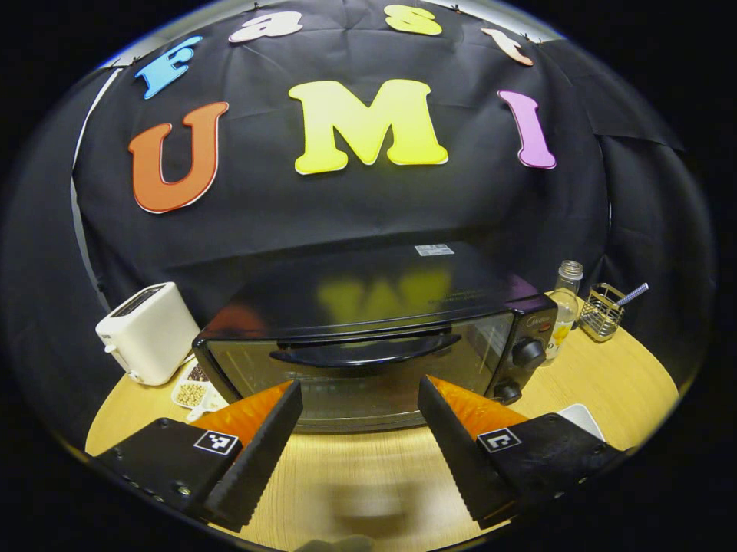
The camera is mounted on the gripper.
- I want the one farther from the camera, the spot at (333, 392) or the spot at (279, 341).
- The spot at (333, 392)
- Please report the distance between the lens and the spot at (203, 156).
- 38.6 cm
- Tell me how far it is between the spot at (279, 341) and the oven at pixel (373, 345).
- 6.7 cm
